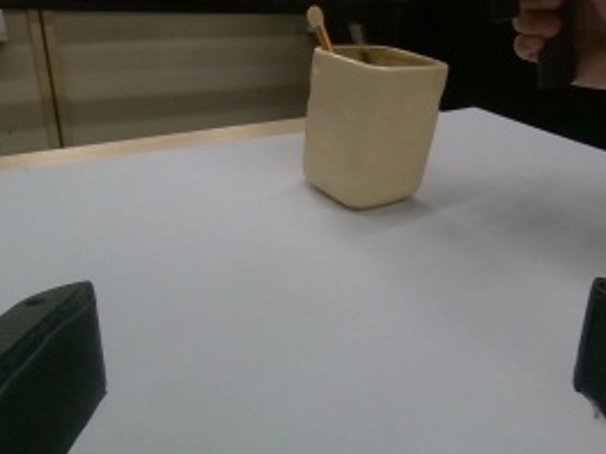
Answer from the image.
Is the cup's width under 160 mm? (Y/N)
Y
